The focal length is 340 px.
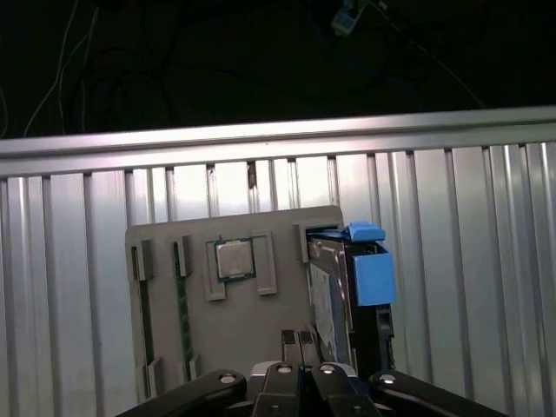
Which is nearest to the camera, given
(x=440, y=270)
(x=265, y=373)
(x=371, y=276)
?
(x=265, y=373)

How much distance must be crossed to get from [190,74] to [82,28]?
1.263 ft

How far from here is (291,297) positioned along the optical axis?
324mm

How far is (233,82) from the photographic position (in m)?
1.107

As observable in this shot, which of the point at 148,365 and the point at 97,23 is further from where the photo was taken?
the point at 97,23

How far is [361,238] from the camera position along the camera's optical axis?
17.4 cm

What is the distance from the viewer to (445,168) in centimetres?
34.4

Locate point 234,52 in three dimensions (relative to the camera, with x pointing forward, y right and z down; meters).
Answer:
(1.113, -0.143, -0.523)

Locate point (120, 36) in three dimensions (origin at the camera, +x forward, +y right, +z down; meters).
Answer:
(1.107, -0.513, -0.577)

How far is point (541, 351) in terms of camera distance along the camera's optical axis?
34.1 cm

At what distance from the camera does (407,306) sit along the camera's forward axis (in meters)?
0.337

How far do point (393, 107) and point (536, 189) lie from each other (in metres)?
0.842

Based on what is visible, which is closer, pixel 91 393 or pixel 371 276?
pixel 371 276

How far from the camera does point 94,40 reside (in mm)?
1105

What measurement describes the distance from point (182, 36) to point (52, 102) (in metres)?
0.469

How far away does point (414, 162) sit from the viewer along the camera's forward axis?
1.130 ft

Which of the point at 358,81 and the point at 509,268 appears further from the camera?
the point at 358,81

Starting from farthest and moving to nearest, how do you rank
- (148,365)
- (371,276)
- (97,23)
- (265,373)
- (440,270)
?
(97,23)
(440,270)
(148,365)
(371,276)
(265,373)

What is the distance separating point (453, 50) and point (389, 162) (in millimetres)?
1051

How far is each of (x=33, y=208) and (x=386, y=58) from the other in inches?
44.32

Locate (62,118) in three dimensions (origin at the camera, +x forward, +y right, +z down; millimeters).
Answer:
(1090, -689, -303)

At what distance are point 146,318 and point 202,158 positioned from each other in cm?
15.9

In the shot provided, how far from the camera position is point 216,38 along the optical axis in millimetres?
1113
